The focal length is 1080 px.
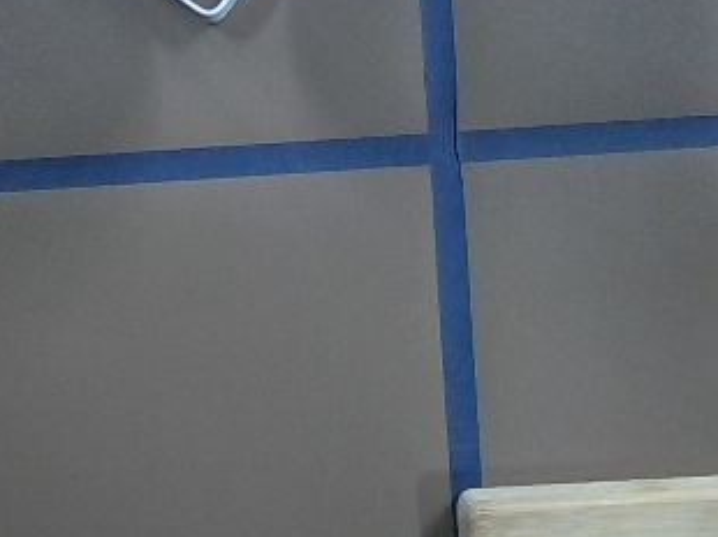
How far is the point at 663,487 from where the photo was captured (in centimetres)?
33.6

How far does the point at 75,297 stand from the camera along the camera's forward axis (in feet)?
1.076

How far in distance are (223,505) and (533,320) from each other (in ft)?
0.366

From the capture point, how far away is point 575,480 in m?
0.344

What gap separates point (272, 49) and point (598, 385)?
14.5cm

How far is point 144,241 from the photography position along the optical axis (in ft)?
1.077

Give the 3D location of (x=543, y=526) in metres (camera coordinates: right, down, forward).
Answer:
(0.054, 0.076, 0.329)

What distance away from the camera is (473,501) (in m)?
0.331

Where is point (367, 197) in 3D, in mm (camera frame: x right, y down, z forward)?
(2, -22, 333)

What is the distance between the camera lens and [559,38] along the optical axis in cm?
33.4

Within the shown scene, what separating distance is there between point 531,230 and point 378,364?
6.3cm

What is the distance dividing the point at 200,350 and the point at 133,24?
10.3 cm

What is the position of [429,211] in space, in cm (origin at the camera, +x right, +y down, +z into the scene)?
(2.2, -1.8, 33.5)

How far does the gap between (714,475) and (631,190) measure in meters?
0.092

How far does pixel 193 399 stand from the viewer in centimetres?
33.3

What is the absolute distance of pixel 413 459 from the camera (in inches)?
13.35

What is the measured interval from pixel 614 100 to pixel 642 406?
9.5cm

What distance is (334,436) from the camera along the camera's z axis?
0.337 metres
